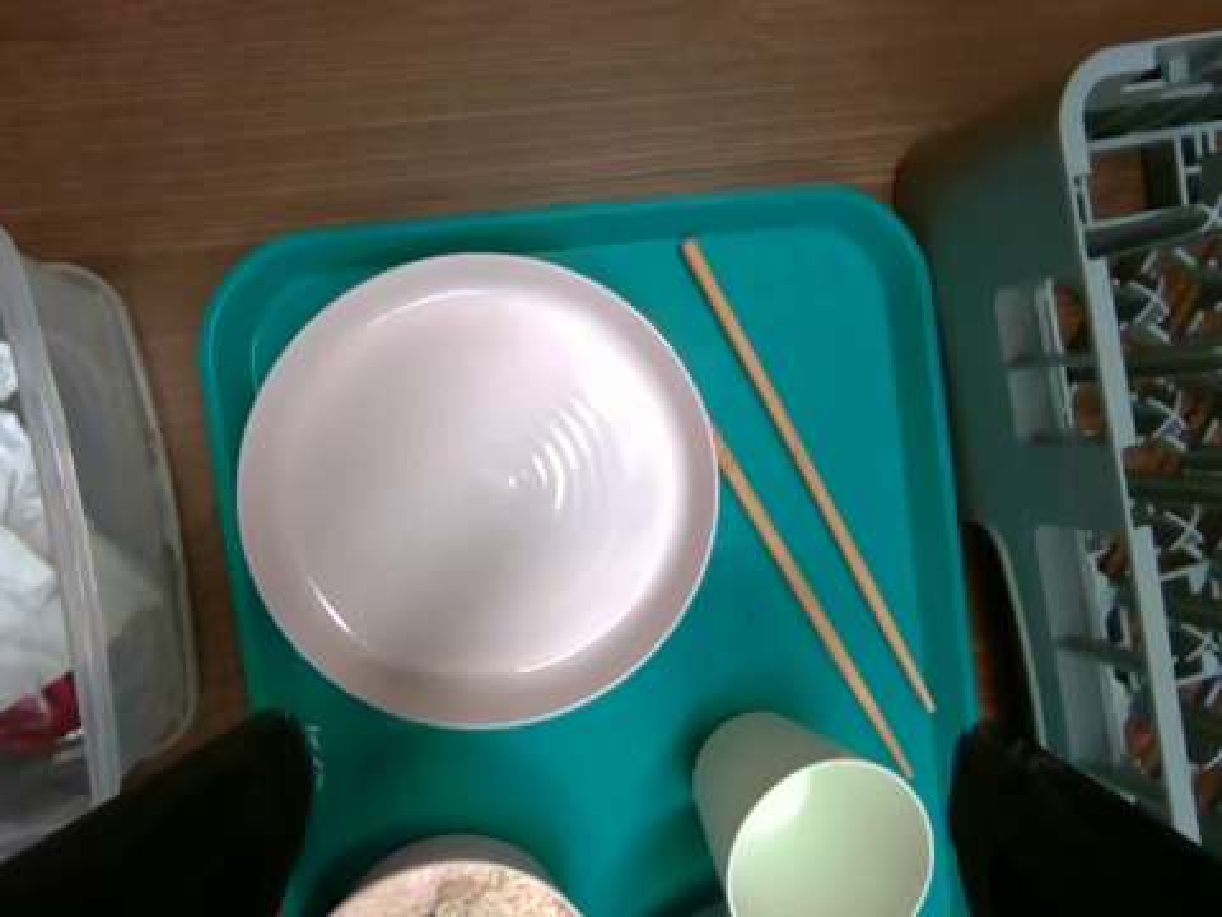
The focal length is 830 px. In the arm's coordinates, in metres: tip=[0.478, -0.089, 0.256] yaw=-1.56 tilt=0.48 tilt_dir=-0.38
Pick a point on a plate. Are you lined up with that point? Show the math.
Plate: at (474, 482)
Where the gripper would land: (510, 534)
Offset right in the picture ≈ -0.015 m
Offset up in the picture ≈ 0.021 m
Picture right, in the arm's axes = (cos(yaw), sin(yaw)) = (cos(-1.56), sin(-1.56)) = (0.011, -1.000)
Picture up, in the arm's axes = (-sin(yaw), cos(yaw)) = (1.000, 0.011)
Move = offset right × picture right + offset up × picture up = -0.015 × (0.011, -1.000) + 0.021 × (1.000, 0.011) = (0.021, 0.015) m
New position = tip + move = (0.478, -0.089) + (0.021, 0.015) = (0.499, -0.074) m
Length of the move = √(0.021² + 0.015²) = 0.026 m
Lined up (within 0.02 m)? 0.026 ≥ 0.02, so no
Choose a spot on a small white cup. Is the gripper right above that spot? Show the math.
Small white cup: at (815, 818)
Where the gripper would land: (510, 534)
Offset right in the picture ≈ 0.109 m
Offset up in the picture ≈ -0.100 m
Picture right, in the arm's axes = (cos(yaw), sin(yaw)) = (cos(-1.56), sin(-1.56)) = (0.011, -1.000)
Picture up, in the arm's axes = (-sin(yaw), cos(yaw)) = (1.000, 0.011)
Move = offset right × picture right + offset up × picture up = 0.109 × (0.011, -1.000) + (-0.100) × (1.000, 0.011) = (-0.099, -0.110) m
New position = tip + move = (0.478, -0.089) + (-0.099, -0.110) = (0.379, -0.199) m
Length of the move = √((-0.099)² + (-0.110)²) = 0.148 m
Lined up (within 0.02 m)? 0.148 ≥ 0.02, so no
